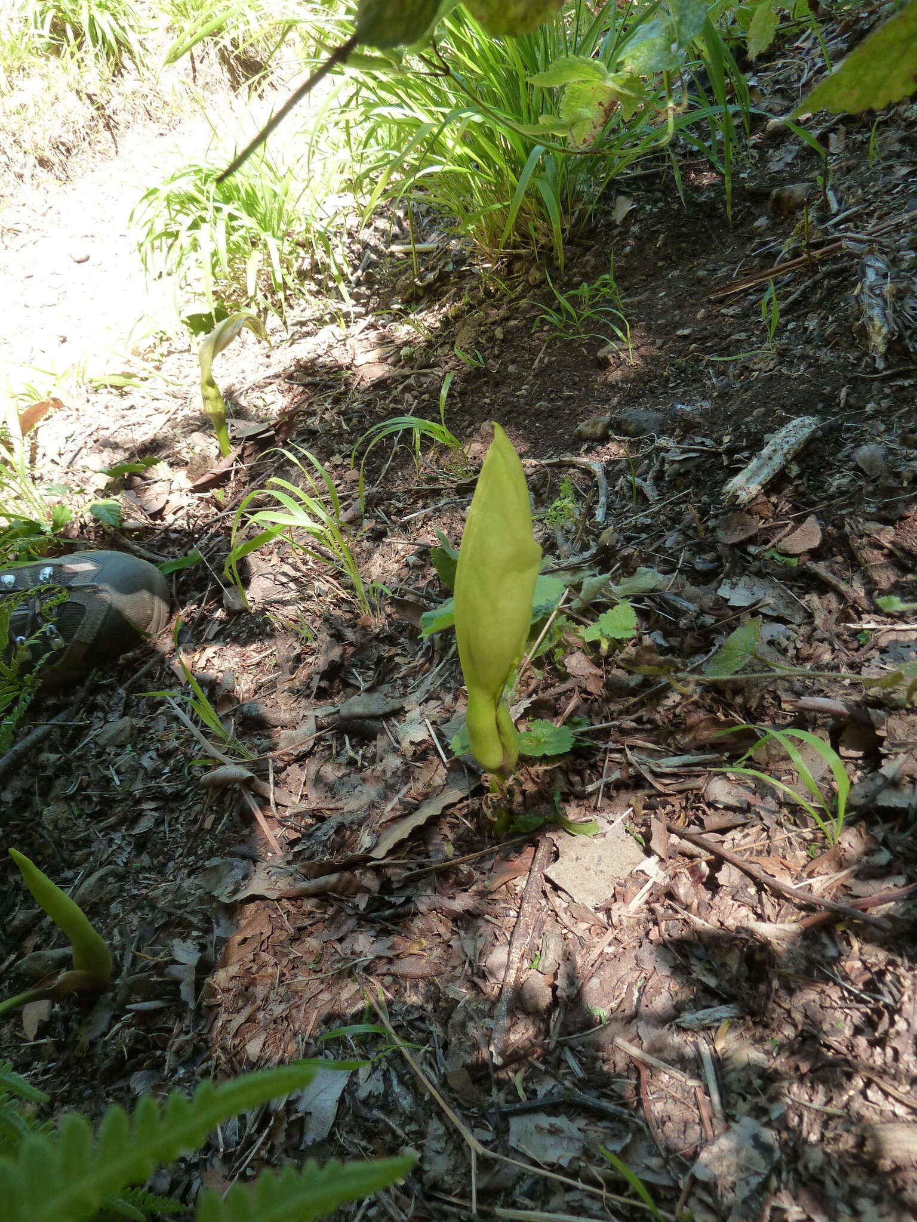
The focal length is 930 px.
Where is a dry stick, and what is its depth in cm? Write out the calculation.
Pixel: (520, 946)
Endpoints: (495, 1063), (547, 836)
Apparent span = sqrt((547 - 495)^2 + (1063 - 836)^2) = 233 px
Real span ≈ 14.0 cm
Distance = focal length * real span / apparent span = 930 * 14.0 / 233 = 55.9 cm
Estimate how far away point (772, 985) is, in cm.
49.0
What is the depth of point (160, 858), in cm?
72.6
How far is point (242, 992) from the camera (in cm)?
58.8
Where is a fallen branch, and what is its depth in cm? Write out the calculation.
Pixel: (773, 881)
Endpoints: (665, 825), (883, 928)
Apparent span = sqrt((883 - 665)^2 + (928 - 825)^2) = 241 px
Real span ≈ 13.6 cm
Distance = focal length * real span / apparent span = 930 * 13.6 / 241 = 52.5 cm
